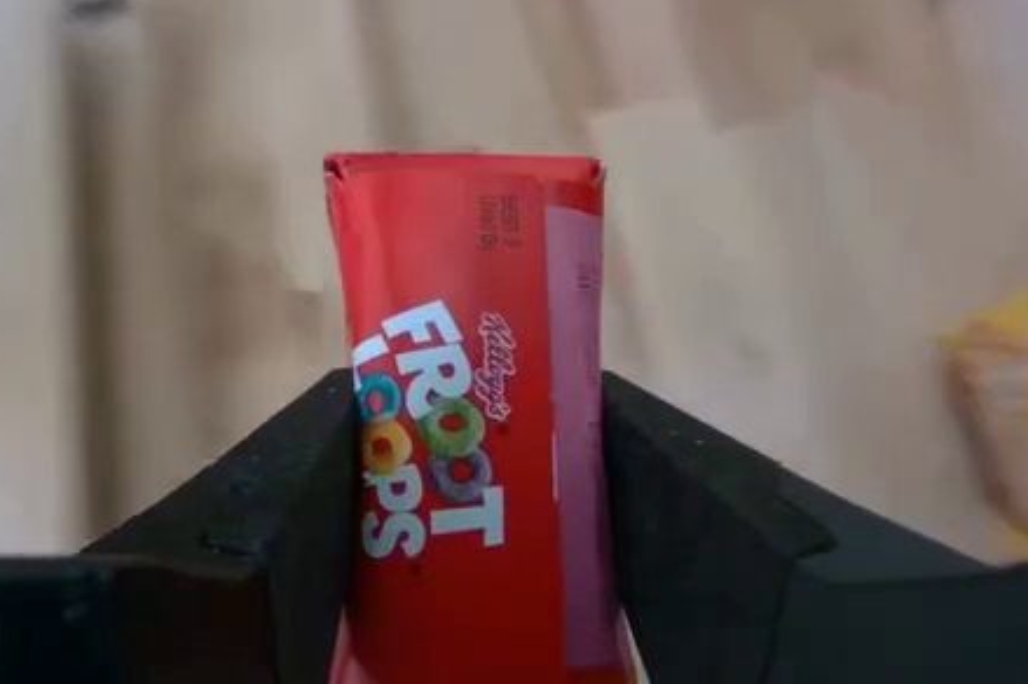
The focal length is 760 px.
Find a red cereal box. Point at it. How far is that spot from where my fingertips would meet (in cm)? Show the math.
Where the fingertips would meet: pixel (475, 402), depth ≈ 11.0 cm
Red cereal box: pixel (469, 228), depth ≈ 9.2 cm
Forward = object depth - fingertip depth = 9.2 - 11.0 = -1.8 cm
Right of the fingertips ≈ -0.2 cm
Down from the fingertips ≈ -2.4 cm
Straight-line distance = √(forward² + right² + down²) = √((-1.8)² + (-0.2)² + (-2.4)²) = 3.0 cm
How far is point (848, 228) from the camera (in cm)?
26.9
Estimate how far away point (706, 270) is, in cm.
27.6
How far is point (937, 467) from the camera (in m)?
0.243
